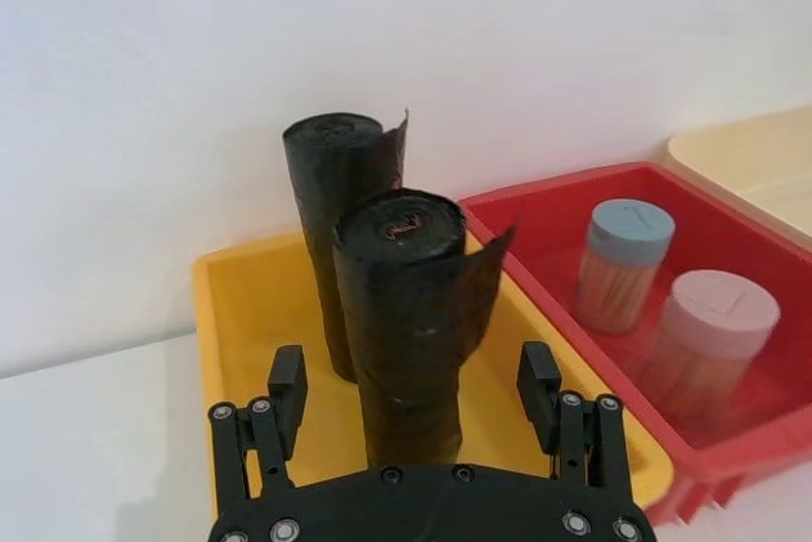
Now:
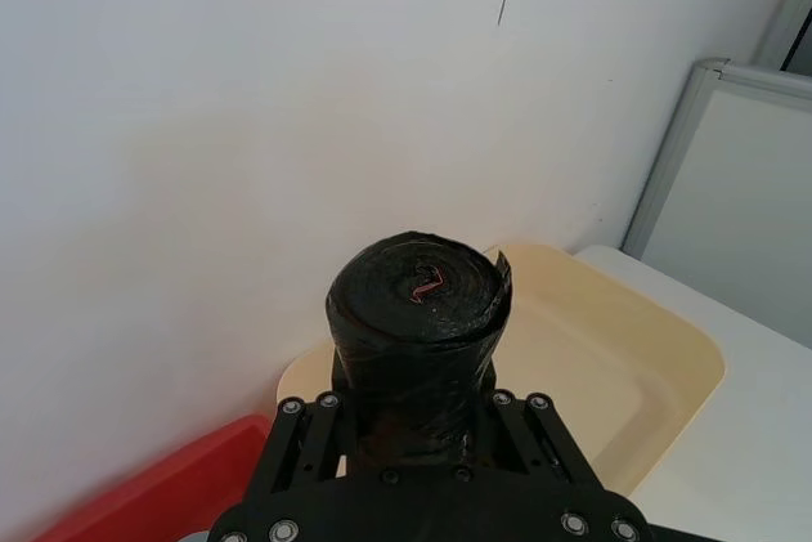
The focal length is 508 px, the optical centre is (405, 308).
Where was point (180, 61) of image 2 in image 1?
out of view
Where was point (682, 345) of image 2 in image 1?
out of view
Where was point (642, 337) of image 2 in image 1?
out of view
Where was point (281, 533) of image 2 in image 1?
on the gripper
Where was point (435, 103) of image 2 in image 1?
out of view
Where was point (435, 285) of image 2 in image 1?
moved
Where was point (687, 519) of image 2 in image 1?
out of view
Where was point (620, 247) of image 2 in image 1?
out of view
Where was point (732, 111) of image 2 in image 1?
out of view
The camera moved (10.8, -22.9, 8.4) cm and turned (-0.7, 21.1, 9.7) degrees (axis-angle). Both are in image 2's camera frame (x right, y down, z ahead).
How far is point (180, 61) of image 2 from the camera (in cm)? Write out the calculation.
Match in image 1: out of view, so can't triangulate
Depth by eye: about 23.9 cm
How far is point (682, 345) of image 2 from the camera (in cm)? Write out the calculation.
Match in image 1: out of view, so can't triangulate
Depth by eye: about 48.1 cm
